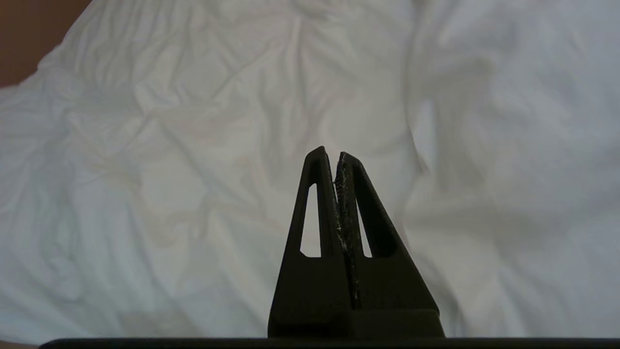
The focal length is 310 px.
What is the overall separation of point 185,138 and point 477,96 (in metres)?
0.434

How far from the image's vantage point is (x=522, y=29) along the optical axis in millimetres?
280

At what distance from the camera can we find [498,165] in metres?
0.263

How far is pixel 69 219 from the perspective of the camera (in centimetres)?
50.4

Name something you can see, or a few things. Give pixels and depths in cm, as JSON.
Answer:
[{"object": "duvet", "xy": [193, 146], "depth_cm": 50.6}]

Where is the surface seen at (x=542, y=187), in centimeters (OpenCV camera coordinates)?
(18.9, 0.9, 25.2)

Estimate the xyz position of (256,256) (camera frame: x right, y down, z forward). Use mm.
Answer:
(-64, 93, 363)

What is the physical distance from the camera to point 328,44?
1.742ft

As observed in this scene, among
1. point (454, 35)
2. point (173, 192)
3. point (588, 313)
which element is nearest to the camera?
point (588, 313)

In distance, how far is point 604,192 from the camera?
24.7 cm

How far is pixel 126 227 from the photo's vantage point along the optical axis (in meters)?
0.434

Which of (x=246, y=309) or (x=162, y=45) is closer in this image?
(x=246, y=309)

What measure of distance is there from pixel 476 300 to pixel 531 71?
20.4 cm

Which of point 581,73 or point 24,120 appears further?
point 24,120

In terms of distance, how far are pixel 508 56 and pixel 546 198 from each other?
130mm

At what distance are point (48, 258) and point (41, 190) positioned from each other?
15.7 cm

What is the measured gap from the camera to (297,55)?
56.4 centimetres

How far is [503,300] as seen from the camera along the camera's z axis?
272 millimetres
